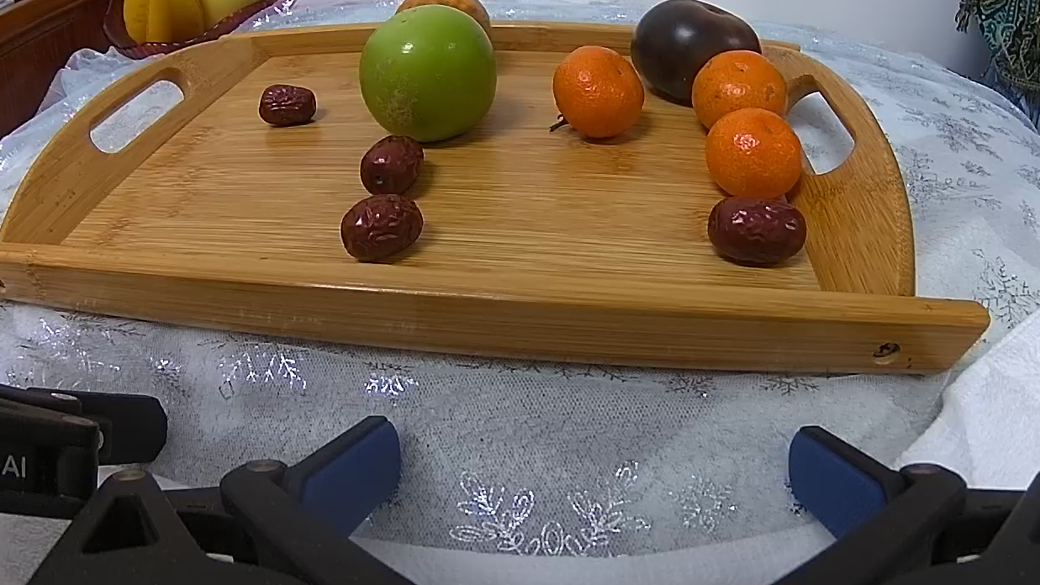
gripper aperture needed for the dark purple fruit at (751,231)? 0.8 inches
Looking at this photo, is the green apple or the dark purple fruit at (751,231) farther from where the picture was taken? The green apple is further away.
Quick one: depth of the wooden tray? The wooden tray sits about 8.0 inches away.
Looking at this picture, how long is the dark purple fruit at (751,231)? Around 1.2 inches, longest side.
